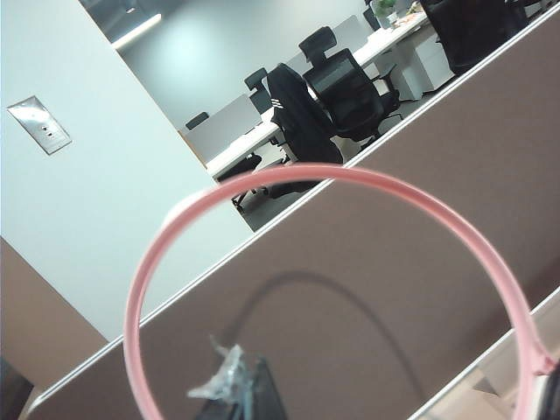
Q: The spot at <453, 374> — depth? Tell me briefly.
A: Approximately 51.8 centimeters.
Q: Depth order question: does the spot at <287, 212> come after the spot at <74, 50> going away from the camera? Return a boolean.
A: False
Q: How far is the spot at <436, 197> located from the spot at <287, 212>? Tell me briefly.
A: My estimate is 17.5 centimeters.
